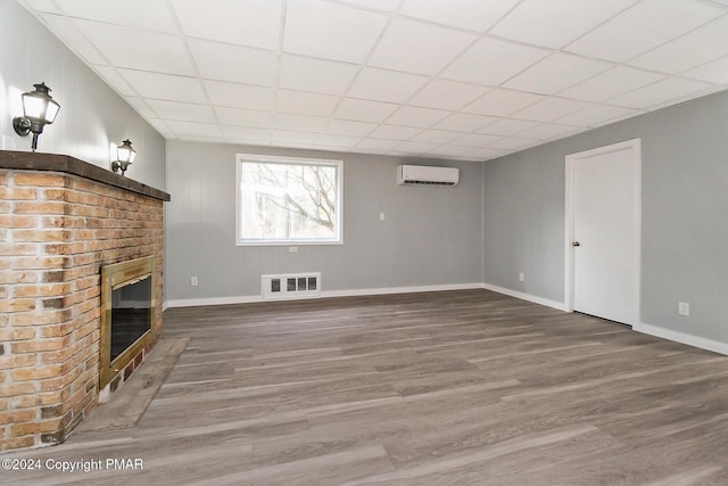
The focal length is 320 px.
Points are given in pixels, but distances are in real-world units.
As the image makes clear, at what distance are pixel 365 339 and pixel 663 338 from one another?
123 inches

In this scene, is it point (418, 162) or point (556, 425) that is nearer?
point (556, 425)

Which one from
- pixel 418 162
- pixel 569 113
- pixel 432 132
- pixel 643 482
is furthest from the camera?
pixel 418 162

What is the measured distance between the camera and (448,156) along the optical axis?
5656mm

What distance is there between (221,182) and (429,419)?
4305 mm

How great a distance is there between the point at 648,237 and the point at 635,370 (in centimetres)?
172

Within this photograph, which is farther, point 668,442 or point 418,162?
point 418,162

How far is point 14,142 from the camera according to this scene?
1845 millimetres

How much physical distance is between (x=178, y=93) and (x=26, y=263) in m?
2.10

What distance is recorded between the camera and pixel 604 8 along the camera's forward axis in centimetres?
187

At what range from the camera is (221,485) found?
1.38 m

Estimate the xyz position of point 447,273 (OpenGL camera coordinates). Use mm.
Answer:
(1561, -573, -5949)

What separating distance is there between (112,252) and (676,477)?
3.39 meters

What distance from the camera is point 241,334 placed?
3432mm

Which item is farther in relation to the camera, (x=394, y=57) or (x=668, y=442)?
(x=394, y=57)

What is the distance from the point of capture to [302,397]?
2127 mm

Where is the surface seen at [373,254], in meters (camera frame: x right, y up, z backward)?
(0.17, -0.20, -5.52)

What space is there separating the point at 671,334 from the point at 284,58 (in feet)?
14.9

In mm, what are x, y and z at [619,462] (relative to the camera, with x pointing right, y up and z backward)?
(1232, -1059, -1538)

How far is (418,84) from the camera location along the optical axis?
284 cm

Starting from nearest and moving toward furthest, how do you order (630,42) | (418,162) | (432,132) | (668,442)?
1. (668,442)
2. (630,42)
3. (432,132)
4. (418,162)

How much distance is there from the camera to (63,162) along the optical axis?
1581mm

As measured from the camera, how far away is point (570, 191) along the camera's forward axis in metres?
4.40
